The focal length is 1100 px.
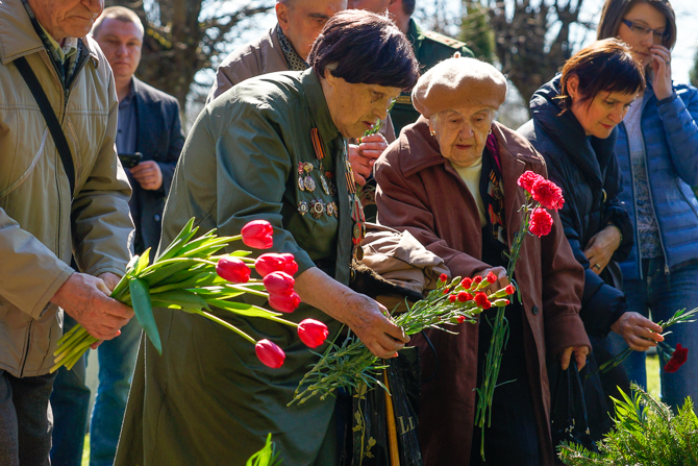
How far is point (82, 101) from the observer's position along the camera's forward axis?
10.3ft

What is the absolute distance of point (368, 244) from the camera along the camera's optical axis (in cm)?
327

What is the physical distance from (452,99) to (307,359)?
993mm

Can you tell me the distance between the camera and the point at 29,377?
313 cm

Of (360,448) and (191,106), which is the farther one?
(191,106)

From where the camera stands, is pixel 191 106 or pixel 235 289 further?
pixel 191 106

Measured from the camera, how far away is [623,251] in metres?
4.39

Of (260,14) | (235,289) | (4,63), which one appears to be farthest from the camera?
(260,14)

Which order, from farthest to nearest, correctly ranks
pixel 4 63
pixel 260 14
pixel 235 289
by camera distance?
pixel 260 14 > pixel 4 63 > pixel 235 289

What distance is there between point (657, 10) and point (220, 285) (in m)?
3.09

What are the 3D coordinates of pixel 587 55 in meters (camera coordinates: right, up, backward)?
(0.89, 0.66, -4.10)

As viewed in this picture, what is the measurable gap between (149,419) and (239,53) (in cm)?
170

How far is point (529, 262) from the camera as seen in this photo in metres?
3.67

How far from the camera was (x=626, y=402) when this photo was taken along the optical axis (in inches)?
121

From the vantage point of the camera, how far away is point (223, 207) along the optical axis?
2930 millimetres

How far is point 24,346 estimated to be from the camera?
2.99 metres

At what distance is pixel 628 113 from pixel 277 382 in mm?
2432

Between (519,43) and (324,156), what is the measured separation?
576 inches

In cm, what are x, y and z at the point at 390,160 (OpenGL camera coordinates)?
(14, 25, -374)

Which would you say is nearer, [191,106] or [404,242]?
[404,242]

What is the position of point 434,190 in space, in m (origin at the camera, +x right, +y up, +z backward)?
(0.29, 0.14, -3.68)

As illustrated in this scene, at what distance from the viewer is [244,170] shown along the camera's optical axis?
295 centimetres

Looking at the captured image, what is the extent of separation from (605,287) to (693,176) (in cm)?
98
